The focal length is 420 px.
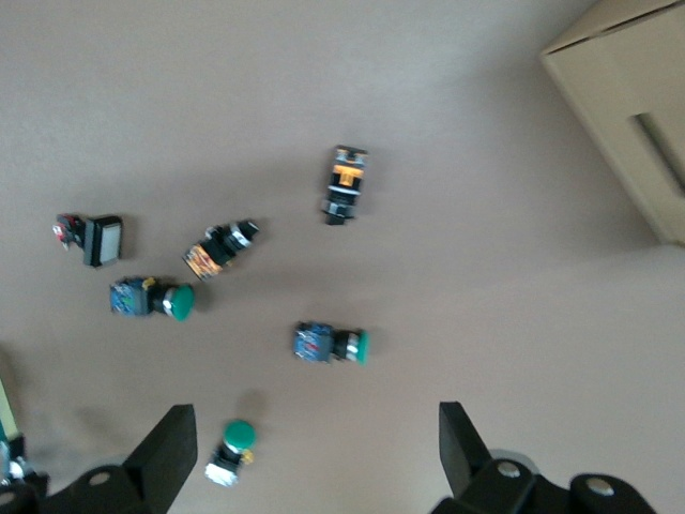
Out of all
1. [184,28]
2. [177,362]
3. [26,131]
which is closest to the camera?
[184,28]

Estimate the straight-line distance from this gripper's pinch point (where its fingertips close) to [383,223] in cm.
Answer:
28.9

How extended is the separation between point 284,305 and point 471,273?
208 millimetres

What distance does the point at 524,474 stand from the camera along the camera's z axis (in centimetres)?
10.1

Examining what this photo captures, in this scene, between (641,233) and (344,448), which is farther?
(344,448)

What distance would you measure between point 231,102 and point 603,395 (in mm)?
531

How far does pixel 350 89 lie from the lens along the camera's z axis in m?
0.393

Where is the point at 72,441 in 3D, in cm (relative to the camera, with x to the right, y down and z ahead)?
(-34.9, 23.4, 52.4)

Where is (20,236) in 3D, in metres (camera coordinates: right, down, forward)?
(-0.349, -0.024, 0.442)

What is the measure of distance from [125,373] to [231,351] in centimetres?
13.4

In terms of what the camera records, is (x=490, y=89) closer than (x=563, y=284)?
Yes

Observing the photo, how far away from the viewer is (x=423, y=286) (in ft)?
1.484

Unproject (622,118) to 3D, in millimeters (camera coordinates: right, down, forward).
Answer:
(230, -116, 340)

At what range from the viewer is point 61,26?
0.381 meters

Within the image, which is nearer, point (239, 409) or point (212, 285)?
point (212, 285)

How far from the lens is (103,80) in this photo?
0.394 meters

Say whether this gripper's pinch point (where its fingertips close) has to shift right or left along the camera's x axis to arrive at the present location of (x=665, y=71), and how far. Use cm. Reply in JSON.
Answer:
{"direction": "right", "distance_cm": 21.5}

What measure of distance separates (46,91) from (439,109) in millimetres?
380

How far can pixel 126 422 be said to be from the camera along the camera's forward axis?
0.513 m

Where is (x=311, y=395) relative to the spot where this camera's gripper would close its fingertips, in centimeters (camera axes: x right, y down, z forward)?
(-2.9, 10.5, 33.3)

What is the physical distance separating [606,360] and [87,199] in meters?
0.601

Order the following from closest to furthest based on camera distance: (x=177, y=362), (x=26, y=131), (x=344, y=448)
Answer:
(x=26, y=131), (x=177, y=362), (x=344, y=448)

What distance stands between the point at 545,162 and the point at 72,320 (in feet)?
1.781

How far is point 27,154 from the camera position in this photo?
16.38 inches

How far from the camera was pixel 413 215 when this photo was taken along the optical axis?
0.429m

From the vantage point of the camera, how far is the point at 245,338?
0.475 m

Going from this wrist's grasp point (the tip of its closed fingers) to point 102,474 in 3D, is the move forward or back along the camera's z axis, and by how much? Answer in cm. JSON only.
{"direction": "back", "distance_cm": 6.0}
